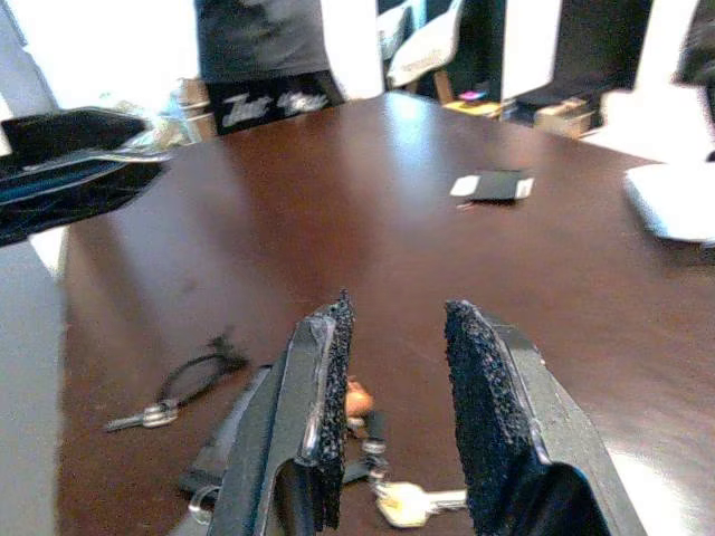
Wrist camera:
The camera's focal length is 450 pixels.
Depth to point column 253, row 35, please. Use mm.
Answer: about 913 mm
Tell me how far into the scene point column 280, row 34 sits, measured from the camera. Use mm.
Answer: about 922 mm
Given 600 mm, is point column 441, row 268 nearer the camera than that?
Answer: yep
